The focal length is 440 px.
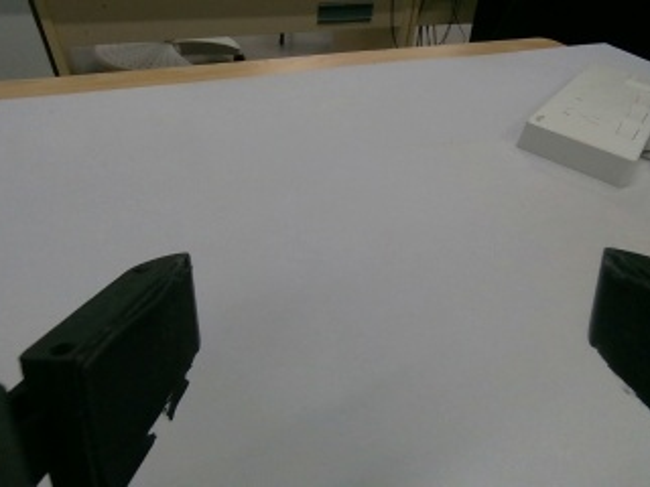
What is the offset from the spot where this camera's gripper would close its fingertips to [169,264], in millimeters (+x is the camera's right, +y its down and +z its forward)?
(-45, -3, -27)

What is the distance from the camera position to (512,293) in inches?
9.20

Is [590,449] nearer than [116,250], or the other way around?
[590,449]

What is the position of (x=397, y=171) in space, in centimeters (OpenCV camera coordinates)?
(5.3, -5.3, 32.0)

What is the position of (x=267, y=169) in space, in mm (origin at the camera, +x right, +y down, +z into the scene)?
(-40, -52, 312)

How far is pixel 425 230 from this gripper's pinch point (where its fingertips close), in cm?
16.5

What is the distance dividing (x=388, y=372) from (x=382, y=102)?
0.945ft

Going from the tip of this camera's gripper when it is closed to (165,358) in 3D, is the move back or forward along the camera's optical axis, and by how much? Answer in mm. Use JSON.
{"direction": "back", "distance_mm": 34}

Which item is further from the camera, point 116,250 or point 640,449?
point 116,250

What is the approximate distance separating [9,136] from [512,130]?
39.7 cm

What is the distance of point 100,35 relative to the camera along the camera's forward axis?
127.8cm

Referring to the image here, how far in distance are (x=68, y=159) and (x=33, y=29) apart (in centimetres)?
115.9

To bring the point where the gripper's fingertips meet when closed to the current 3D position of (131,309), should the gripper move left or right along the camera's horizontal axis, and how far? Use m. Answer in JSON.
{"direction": "left", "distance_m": 0.046}

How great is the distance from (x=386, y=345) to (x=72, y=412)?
15.9 cm

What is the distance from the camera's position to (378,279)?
0.778 ft

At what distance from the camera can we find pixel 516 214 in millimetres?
290

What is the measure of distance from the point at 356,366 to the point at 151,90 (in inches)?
12.70

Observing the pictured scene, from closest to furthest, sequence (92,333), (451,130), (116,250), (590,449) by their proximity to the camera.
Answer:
(92,333)
(590,449)
(116,250)
(451,130)

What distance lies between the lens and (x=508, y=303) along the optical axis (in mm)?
228

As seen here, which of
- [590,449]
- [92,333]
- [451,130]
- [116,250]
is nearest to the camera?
[92,333]

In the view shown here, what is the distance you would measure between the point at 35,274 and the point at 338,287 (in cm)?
15.1

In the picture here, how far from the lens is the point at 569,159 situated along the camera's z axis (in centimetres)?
33.8

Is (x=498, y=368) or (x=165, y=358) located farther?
(x=498, y=368)

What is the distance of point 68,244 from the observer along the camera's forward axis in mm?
243

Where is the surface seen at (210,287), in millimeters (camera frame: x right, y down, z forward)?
(-58, 22, 226)

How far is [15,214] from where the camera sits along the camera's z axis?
0.26m

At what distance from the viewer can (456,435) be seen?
0.17m
